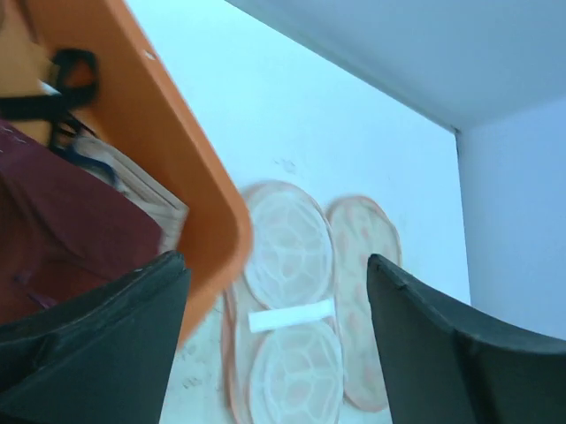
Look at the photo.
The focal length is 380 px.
Measured from the camera, the spot at (x=250, y=284) is 17.1 inches away.
Looking through the camera, the spot at (x=325, y=377) is about 19.1 inches away.
Seen from the camera, the spot at (x=295, y=302) lies at a depth of 18.5 inches.
The distance from the spot at (x=374, y=389) to the spot at (x=250, y=284) is 11.1 inches.
The vector from the spot at (x=25, y=167) to the spot at (x=145, y=137) has a length of 4.1 inches.
Of the spot at (x=145, y=137) and the spot at (x=25, y=167), the one nearer the lens is the spot at (x=25, y=167).
The spot at (x=220, y=308) appears at a camera distance of 16.8 inches.
The real-world distance between the spot at (x=220, y=308) and the spot at (x=325, y=377) is approximately 6.8 inches.
